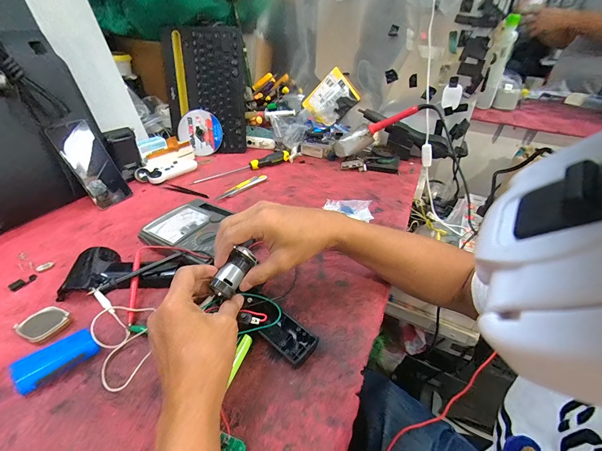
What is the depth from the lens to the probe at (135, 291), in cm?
37.9
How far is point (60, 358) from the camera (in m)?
0.283
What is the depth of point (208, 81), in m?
0.741
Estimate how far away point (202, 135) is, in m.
0.769
